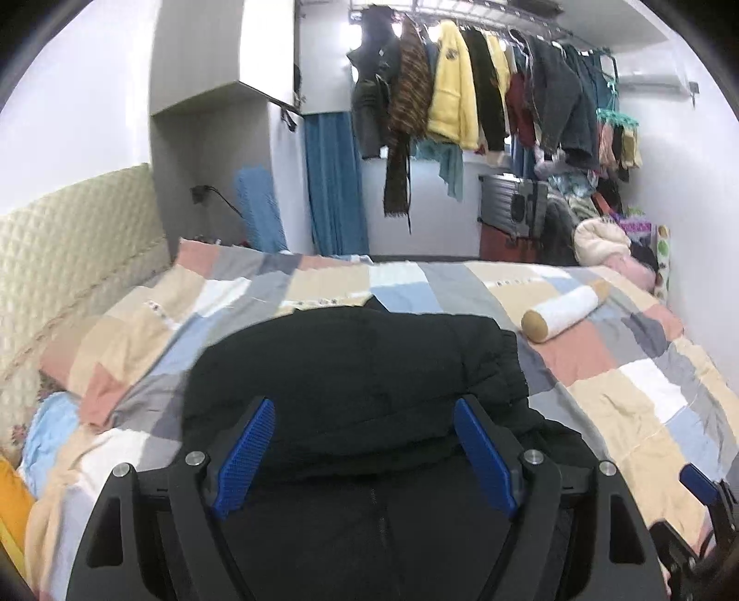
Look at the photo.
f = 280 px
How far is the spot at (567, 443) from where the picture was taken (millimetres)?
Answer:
281 mm
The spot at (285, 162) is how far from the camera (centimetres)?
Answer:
136.8 cm
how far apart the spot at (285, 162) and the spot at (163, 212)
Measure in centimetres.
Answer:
73.5 cm
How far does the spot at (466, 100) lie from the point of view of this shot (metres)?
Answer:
0.869 m
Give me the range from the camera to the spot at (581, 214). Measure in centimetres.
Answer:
141.6 cm
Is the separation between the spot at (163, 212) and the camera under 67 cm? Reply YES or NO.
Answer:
NO
